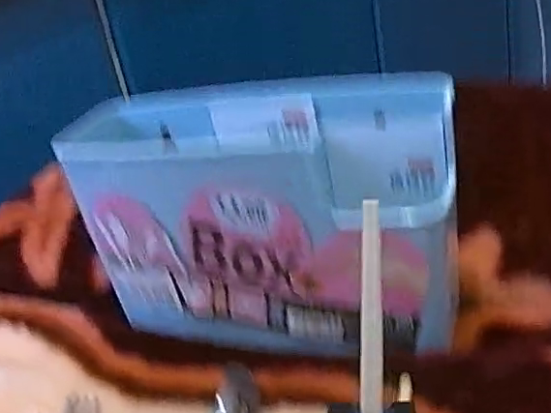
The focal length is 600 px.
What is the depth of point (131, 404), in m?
0.265
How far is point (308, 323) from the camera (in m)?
0.275
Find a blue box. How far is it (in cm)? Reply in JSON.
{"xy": [220, 202], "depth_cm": 24.4}
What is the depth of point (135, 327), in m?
0.313
